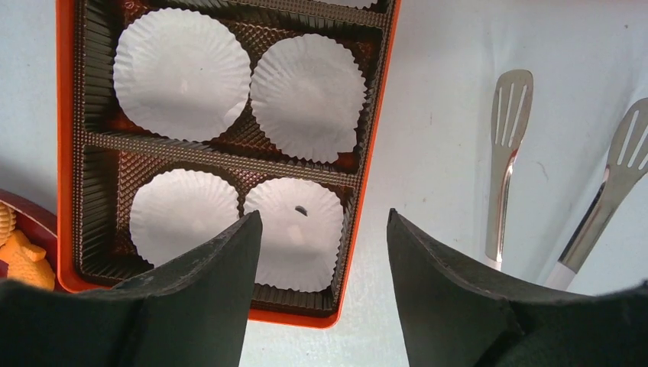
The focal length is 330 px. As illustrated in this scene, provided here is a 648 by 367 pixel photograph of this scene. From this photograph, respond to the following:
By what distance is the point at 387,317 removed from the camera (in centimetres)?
29.7

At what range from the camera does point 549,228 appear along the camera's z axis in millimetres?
281

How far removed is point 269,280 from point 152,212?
112 mm

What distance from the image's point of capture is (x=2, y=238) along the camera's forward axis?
266 mm

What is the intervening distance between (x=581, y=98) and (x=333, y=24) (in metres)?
0.205

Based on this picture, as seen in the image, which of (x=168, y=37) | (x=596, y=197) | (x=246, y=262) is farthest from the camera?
(x=596, y=197)

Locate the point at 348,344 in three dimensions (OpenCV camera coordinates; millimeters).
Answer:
(20, 148, 302)

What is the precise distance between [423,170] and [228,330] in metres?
0.209

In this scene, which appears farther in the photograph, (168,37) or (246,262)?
(168,37)

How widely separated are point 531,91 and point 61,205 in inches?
13.86

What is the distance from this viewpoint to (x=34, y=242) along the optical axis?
0.274 m

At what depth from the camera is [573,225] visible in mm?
281

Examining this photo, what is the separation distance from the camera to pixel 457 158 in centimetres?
26.8

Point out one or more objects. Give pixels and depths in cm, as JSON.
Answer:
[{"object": "orange tray", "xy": [68, 153], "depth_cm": 21.2}]

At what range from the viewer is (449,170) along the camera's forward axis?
10.64 inches

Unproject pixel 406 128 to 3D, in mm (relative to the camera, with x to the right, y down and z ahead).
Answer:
(63, -44, 263)

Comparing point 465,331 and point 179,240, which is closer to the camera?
point 465,331

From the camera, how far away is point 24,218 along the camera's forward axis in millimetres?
269
